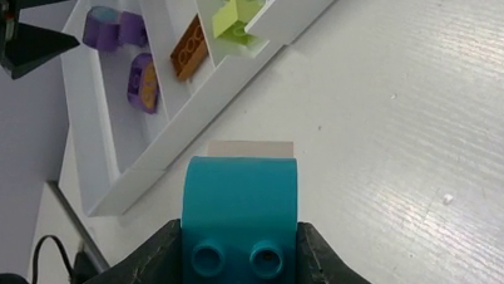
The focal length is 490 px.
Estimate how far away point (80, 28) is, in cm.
64.6
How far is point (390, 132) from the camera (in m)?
0.297
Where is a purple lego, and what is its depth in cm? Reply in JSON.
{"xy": [132, 25], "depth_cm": 52.3}
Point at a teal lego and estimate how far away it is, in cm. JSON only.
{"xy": [241, 201], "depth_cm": 13.5}
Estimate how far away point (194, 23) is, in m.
0.448
